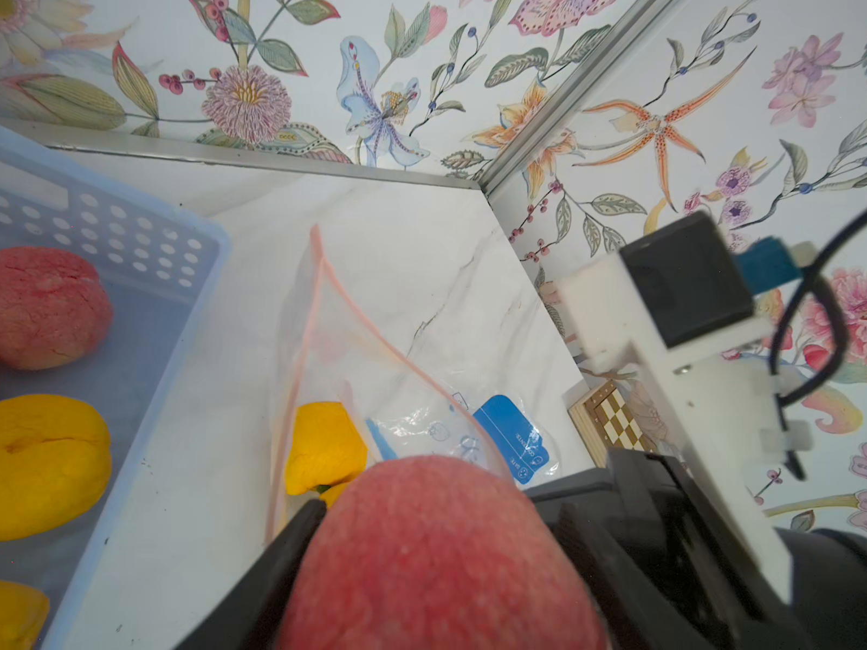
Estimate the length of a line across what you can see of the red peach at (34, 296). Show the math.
Real span ~ 6.6 cm
Edges: (34, 247), (34, 369)
Span in pixels = 369 - 247 = 122 px
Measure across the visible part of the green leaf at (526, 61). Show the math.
Real span ~ 9.8 cm
Edges: (489, 75), (548, 53)
Span in pixels = sqrt((548 - 489)**2 + (75 - 53)**2) = 63 px
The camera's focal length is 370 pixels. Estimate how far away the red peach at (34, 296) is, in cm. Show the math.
Distance from the camera = focal length * real span / span in pixels = 370 * 6.6 / 122 = 20.0 cm
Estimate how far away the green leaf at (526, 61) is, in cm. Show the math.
Distance from the camera = focal length * real span / span in pixels = 370 * 9.8 / 63 = 57.6 cm
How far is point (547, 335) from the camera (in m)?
0.617
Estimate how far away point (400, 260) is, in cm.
47.6
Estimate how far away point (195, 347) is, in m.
0.289
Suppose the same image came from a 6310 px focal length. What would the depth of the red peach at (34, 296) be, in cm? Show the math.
Distance from the camera = focal length * real span / span in pixels = 6310 * 6.6 / 122 = 341.4 cm
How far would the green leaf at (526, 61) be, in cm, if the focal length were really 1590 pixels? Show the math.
Distance from the camera = focal length * real span / span in pixels = 1590 * 9.8 / 63 = 247.3 cm
